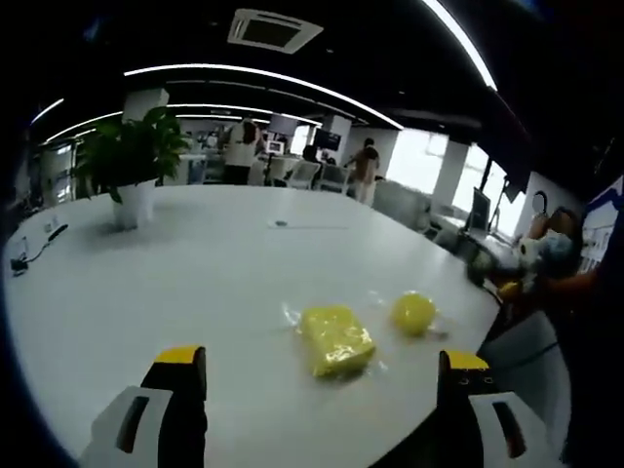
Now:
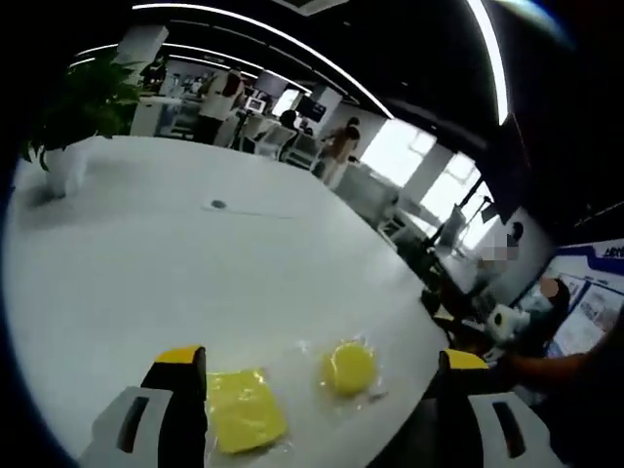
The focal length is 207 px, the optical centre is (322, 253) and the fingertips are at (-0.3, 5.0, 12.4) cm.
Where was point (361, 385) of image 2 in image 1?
[426, 320]
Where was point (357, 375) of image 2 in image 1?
[421, 313]
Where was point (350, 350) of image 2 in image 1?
[412, 296]
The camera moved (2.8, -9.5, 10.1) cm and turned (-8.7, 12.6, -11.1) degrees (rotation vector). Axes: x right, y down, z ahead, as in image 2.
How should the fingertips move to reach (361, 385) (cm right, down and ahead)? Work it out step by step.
Match in image 1: (426, 320)
Lens distortion: too large to triangulate
Depth ≈ 24.2 cm
Right of the camera ≈ 5.4 cm
Down from the camera ≈ 18.4 cm
Offset = (right, down, depth) - fingertips = (5.4, 18.4, 24.2) - (-0.3, 5.0, 12.4) = (5.7, 13.4, 11.8) cm
If I closed now, would that point be between the fingertips? no
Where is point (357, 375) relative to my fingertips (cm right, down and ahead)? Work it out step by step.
Match in image 1: (421, 313)
Lens distortion: too large to triangulate
Depth ≈ 24.8 cm
Right of the camera ≈ 4.8 cm
Down from the camera ≈ 16.9 cm
Offset = (right, down, depth) - fingertips = (4.8, 16.9, 24.8) - (-0.3, 5.0, 12.4) = (5.1, 11.9, 12.4) cm
If I closed now, would that point be between the fingertips? no
